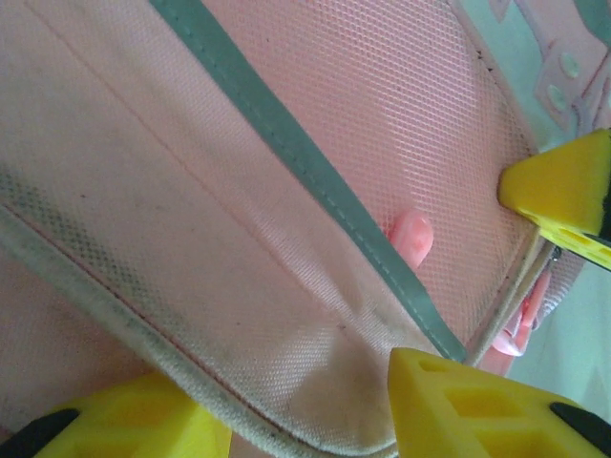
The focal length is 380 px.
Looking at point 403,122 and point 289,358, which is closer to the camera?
point 289,358

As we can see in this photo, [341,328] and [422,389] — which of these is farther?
[341,328]

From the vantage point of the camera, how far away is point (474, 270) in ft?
0.432

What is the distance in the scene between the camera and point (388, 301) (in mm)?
106

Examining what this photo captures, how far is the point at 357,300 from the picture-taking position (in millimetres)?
99

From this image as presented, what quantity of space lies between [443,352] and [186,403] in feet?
0.271

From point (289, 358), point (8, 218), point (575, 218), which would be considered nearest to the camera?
point (8, 218)

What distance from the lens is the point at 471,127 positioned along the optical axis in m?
0.136

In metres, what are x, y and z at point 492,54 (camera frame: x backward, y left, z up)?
(-0.143, -0.071, 0.066)

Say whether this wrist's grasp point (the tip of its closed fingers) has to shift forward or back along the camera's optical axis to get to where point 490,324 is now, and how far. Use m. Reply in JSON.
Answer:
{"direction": "forward", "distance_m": 0.038}

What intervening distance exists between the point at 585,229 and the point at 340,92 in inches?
3.35

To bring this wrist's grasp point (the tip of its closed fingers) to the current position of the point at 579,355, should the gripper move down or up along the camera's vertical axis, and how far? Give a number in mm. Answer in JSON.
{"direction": "down", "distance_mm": 90}

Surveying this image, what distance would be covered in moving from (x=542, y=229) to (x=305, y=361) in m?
0.111

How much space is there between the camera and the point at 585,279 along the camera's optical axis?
1.231ft

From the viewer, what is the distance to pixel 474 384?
7.1 centimetres

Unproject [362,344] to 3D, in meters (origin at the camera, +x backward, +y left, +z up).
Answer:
(-0.097, -0.014, -0.031)

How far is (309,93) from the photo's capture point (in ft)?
0.338

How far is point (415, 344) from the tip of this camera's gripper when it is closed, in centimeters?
3.5

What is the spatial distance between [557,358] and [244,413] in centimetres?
36.2

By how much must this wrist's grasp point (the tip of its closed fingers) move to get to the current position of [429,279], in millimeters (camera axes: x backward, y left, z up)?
(-27, -38, 18)

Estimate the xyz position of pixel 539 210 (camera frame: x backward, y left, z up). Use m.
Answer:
(-0.126, -0.079, 0.006)

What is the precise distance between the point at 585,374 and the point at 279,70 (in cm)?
43.0

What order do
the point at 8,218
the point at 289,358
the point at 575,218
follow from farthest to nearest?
the point at 575,218 > the point at 289,358 > the point at 8,218

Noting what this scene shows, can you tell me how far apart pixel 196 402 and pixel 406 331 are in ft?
0.210

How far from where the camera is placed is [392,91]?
0.117 m

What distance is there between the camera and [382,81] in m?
0.116
